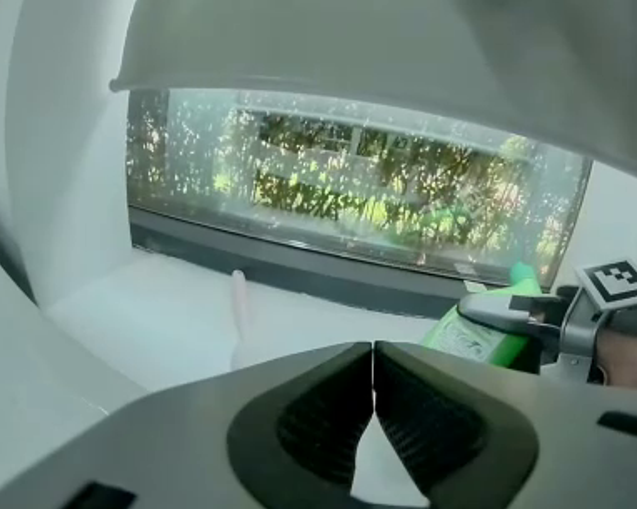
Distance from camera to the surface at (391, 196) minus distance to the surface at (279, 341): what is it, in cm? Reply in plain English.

With the surface at (279, 341) set to zero depth, the surface at (391, 196) sits at 18.6 centimetres.

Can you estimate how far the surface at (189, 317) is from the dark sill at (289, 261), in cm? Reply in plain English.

Measured point to point, the dark sill at (289, 261) and the surface at (189, 317) are 20.3 centimetres apart.

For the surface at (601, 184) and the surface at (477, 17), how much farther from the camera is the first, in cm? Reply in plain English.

The additional distance from the camera to the surface at (601, 184), beyond the surface at (477, 17), is 15.1 centimetres.

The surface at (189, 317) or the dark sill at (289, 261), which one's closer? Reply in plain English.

Of the dark sill at (289, 261) and the surface at (189, 317), the camera is closer to the surface at (189, 317).

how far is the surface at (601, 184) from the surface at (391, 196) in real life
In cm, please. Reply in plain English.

The surface at (391, 196) and the surface at (601, 184) sit about 50.7 centimetres from each other.

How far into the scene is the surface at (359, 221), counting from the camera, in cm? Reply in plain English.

Seen from the camera, the surface at (359, 221) lies at a depth of 61.2 centimetres.

